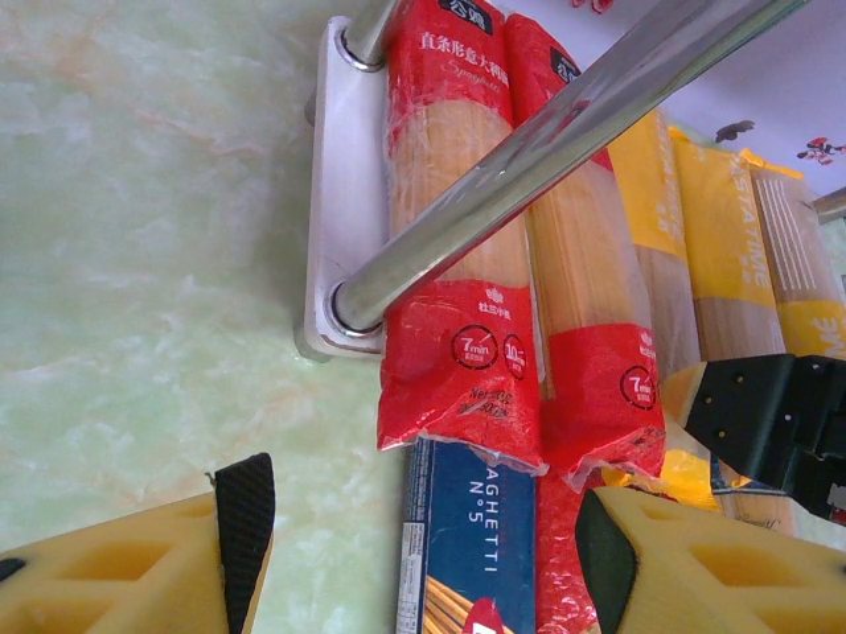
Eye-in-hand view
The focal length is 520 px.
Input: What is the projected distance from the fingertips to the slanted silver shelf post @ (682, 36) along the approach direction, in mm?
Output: about 43 mm
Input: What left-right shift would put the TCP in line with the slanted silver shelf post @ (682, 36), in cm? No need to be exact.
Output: 5 cm right
